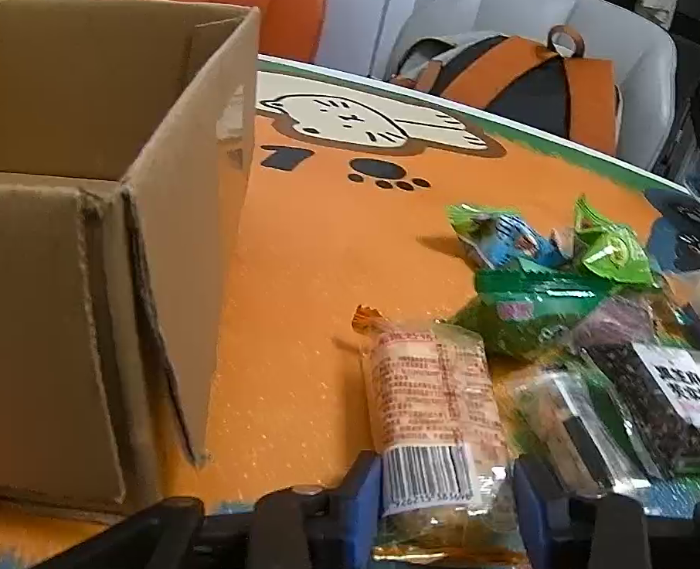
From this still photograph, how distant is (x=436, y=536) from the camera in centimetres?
13.2

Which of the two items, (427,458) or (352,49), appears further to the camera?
(352,49)

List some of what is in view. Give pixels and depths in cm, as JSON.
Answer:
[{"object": "cardboard box", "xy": [32, 249], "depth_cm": 8.4}, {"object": "orange-wrapped biscuit pack", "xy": [433, 427], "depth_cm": 15.4}]

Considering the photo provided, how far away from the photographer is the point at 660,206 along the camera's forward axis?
44.0 centimetres

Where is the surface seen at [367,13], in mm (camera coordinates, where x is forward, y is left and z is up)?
(1093, -17, 556)

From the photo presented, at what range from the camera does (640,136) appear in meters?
0.746

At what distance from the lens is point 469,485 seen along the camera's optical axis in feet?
0.450

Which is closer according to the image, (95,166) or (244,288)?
(244,288)

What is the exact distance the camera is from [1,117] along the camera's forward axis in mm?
259

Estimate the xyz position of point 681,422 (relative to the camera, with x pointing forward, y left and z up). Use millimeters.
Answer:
(168, -112, -46)

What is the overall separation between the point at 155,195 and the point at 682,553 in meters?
0.116

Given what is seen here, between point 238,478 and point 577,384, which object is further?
point 577,384

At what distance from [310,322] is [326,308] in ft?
0.038

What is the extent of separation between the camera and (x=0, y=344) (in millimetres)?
91

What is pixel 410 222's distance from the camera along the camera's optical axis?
316 mm

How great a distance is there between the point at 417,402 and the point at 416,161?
10.29 inches

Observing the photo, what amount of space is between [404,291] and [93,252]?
0.183 metres

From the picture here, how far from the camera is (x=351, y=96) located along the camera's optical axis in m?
0.509
